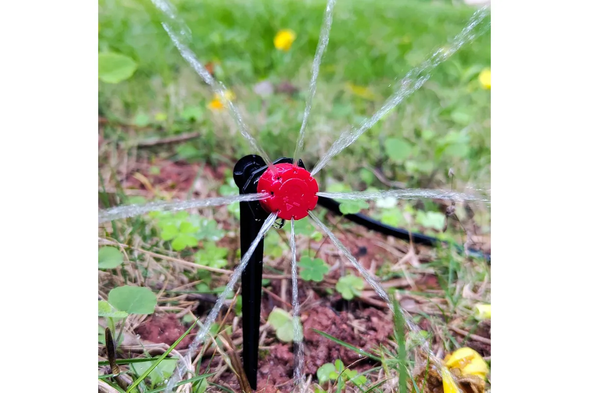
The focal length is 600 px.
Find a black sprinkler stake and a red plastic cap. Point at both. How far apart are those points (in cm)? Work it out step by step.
Black sprinkler stake: pixel (254, 266), depth ~ 24.2 cm
Red plastic cap: pixel (288, 191), depth ~ 22.6 cm
Offset across the image ~ 3.3 cm
Depth offset = 24.2 - 22.6 = 1.6 cm
Straight-line distance = sqrt(offset across the image**2 + depth offset**2) = sqrt(3.3**2 + 1.6**2) = 3.7 cm
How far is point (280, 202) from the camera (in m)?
0.227
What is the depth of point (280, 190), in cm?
22.6
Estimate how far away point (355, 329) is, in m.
0.286
